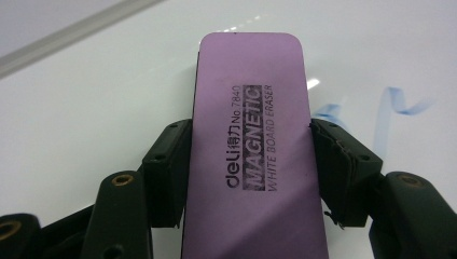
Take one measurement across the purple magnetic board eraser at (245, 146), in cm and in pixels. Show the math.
Physical size: about 4.5 cm
Edge pixels: (192, 146), (313, 146)
Size in the image = 313 - 192 = 121 px
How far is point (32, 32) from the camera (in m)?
0.18
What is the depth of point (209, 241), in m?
0.07
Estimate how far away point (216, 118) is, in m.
0.09
